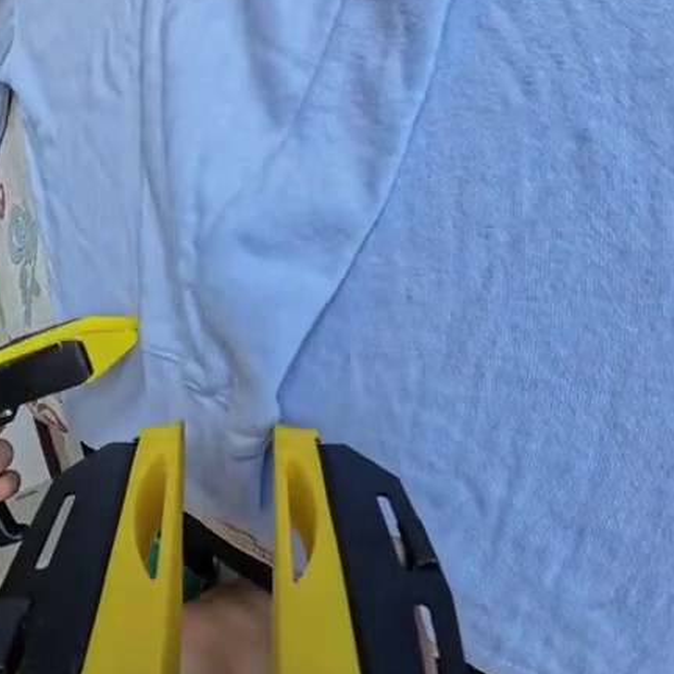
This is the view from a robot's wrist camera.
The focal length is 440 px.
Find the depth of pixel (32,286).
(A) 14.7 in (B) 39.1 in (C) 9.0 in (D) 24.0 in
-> (D)
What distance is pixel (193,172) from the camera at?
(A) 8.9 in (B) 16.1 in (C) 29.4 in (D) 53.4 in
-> (A)
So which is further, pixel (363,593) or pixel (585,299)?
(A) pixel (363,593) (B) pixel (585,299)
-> (B)
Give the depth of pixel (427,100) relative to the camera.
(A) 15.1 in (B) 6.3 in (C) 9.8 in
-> (B)
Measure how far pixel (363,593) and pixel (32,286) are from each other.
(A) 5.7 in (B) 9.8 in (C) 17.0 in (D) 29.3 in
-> (D)
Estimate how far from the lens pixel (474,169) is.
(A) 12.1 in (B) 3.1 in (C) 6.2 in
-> (C)
